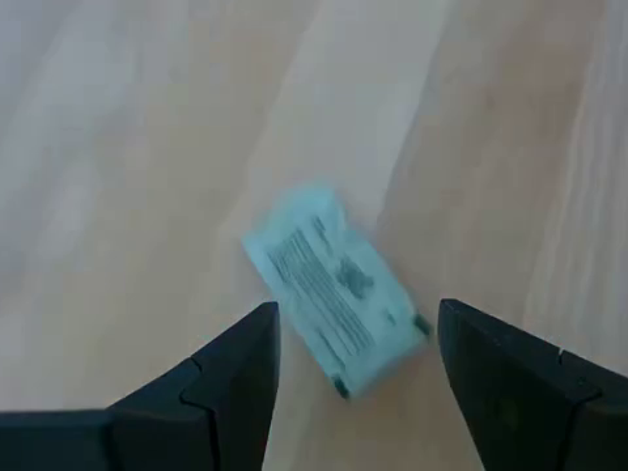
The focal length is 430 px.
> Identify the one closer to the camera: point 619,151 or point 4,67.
point 619,151
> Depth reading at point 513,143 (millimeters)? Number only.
132
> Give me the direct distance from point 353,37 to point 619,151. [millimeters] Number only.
94
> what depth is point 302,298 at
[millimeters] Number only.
127
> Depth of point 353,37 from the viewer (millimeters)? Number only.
151
